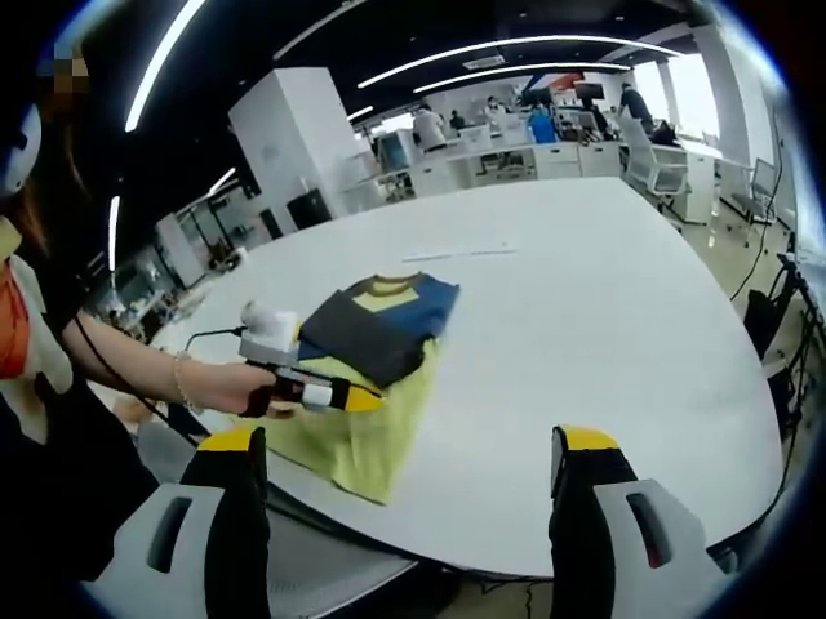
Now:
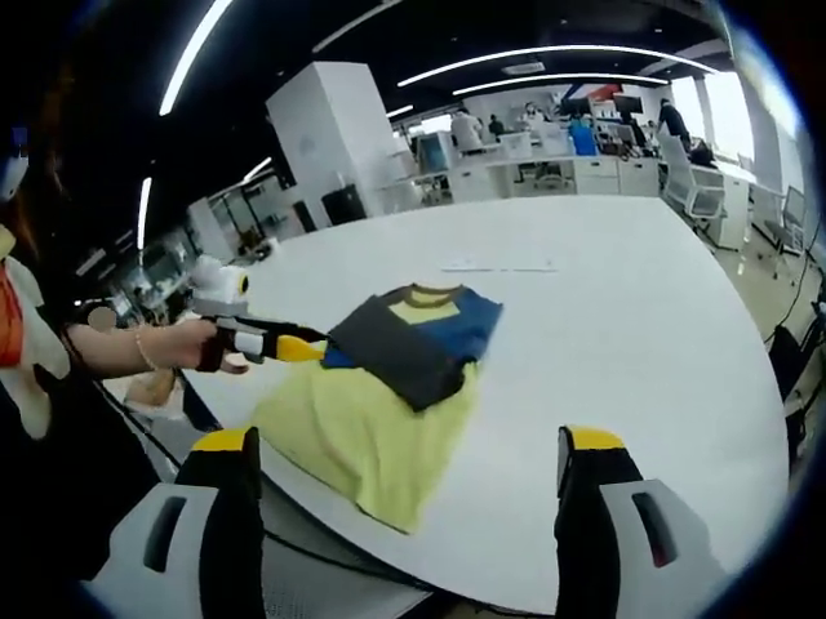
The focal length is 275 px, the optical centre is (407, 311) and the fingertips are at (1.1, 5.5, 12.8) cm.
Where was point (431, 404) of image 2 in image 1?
[395, 381]
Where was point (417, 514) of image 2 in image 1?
[389, 485]
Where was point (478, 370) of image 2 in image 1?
[437, 347]
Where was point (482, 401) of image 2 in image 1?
[441, 375]
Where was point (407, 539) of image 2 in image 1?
[382, 510]
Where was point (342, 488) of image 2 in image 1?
[318, 467]
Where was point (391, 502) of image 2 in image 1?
[365, 476]
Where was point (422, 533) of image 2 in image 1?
[396, 502]
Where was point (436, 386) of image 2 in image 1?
[399, 364]
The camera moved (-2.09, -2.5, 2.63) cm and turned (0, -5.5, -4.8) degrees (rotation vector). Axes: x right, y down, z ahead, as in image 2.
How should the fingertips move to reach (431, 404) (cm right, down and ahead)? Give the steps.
Same point in image 1: (395, 381)
Lens distortion: too large to triangulate
Estimated depth ≈ 35.0 cm
Right of the camera ≈ 3.2 cm
Down from the camera ≈ 12.4 cm
Offset = (right, down, depth) - fingertips = (3.2, 12.4, 35.0) - (1.1, 5.5, 12.8) = (2.1, 6.9, 22.2) cm
Between the fingers? no
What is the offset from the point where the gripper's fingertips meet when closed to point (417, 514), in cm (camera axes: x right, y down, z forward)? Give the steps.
Same point in image 1: (389, 485)
Lens distortion: too large to triangulate
Estimated depth ≈ 23.3 cm
Right of the camera ≈ 1.0 cm
Down from the camera ≈ 21.7 cm
Offset = (right, down, depth) - fingertips = (1.0, 21.7, 23.3) - (1.1, 5.5, 12.8) = (-0.1, 16.2, 10.5) cm
Between the fingers? no
